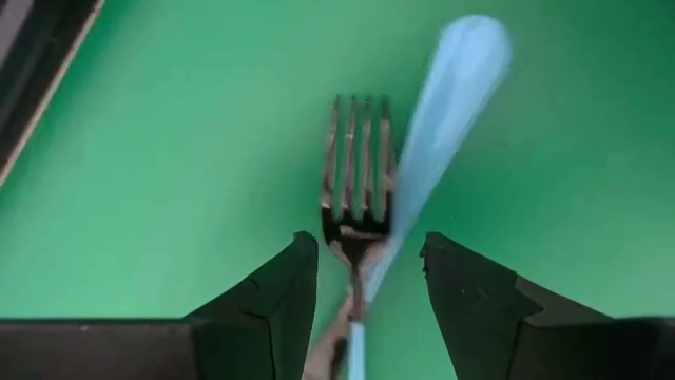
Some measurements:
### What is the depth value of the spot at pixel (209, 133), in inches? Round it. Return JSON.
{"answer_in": 5}

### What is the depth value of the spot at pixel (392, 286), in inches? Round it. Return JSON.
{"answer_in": 5}

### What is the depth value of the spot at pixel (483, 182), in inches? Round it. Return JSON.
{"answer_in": 5}

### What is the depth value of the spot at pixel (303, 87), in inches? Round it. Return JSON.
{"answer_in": 5}

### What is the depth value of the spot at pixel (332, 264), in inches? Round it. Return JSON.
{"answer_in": 5}

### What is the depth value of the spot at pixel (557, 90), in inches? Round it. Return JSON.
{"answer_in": 4}

